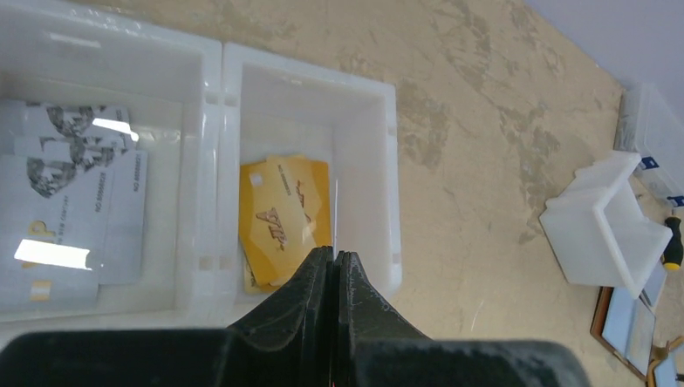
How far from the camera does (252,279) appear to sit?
0.278m

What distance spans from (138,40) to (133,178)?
0.300 feet

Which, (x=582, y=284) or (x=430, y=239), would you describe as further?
(x=582, y=284)

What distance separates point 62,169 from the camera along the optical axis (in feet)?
0.759

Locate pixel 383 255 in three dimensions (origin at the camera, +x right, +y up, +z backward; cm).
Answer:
(2.9, -4.3, -25.8)

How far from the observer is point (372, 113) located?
278 millimetres

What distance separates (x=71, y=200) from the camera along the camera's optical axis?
231 millimetres

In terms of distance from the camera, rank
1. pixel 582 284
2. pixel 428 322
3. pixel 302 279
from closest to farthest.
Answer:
pixel 302 279 → pixel 428 322 → pixel 582 284

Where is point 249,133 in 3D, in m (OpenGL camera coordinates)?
(-0.070, 0.046, -0.291)

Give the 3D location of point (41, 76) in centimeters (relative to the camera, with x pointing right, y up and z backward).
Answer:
(-17.9, 7.0, -22.9)

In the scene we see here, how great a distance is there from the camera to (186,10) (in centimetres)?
28.8

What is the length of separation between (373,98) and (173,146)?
0.145 meters

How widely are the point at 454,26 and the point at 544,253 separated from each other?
0.299 m

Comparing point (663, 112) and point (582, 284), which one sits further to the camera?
point (663, 112)

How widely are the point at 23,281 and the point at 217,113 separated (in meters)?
0.145

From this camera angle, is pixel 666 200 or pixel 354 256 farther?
pixel 666 200

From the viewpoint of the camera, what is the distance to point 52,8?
181mm

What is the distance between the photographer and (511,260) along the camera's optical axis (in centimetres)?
42.9

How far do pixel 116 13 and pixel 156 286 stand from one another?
0.189 m

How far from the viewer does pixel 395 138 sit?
267mm

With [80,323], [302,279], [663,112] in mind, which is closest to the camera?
[302,279]

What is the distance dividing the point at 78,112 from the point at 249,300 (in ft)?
0.542

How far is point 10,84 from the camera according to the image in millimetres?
225
